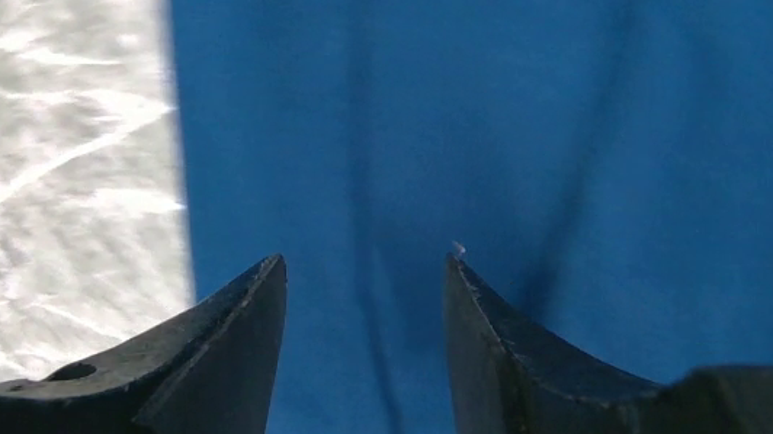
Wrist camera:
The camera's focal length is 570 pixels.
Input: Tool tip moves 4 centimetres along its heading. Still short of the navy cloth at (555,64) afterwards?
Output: Yes.
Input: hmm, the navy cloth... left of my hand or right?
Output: The answer is right.
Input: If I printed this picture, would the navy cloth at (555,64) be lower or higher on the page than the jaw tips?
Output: In the picture, the navy cloth at (555,64) appears higher than the jaw tips.
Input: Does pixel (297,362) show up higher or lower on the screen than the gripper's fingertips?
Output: In the image, pixel (297,362) appears lower than the gripper's fingertips.
